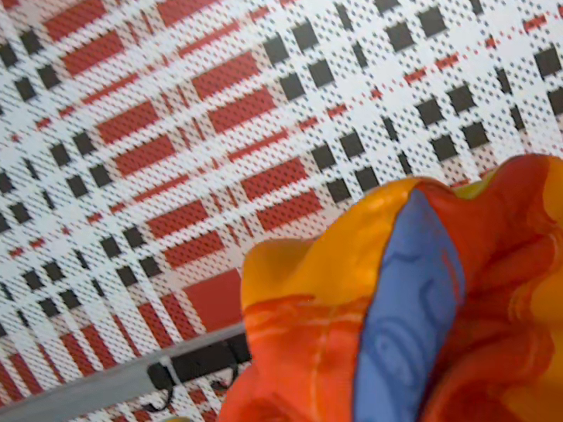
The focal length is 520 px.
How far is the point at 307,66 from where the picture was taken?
467 millimetres

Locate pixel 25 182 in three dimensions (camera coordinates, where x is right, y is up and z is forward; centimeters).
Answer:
(-25.7, 3.4, 62.5)

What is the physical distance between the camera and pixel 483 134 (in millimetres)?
431

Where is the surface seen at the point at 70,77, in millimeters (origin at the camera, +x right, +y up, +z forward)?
(-198, 126, 559)

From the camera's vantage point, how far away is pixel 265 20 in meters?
0.466

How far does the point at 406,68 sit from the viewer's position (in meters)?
0.435

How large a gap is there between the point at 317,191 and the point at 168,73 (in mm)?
176

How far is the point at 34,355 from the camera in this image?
2.335 ft

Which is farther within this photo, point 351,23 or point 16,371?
point 16,371

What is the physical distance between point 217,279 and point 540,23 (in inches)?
15.74

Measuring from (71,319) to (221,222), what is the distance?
0.737 ft

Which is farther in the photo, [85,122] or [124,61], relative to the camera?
[85,122]

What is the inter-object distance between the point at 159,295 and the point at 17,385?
23.6cm

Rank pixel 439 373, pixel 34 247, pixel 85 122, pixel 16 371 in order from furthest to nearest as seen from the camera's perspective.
1. pixel 16 371
2. pixel 34 247
3. pixel 85 122
4. pixel 439 373

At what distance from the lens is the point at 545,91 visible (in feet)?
1.306

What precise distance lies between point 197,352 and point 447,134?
331 millimetres

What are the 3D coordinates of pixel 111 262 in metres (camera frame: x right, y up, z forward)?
(-0.171, -0.047, 0.626)

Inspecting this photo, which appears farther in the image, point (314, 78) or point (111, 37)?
point (111, 37)

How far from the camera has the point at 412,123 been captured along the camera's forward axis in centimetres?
45.1

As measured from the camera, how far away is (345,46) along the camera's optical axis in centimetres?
44.8

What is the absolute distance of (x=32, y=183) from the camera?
622mm

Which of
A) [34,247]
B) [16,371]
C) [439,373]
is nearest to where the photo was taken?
[439,373]

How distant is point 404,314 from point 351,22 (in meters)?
0.403
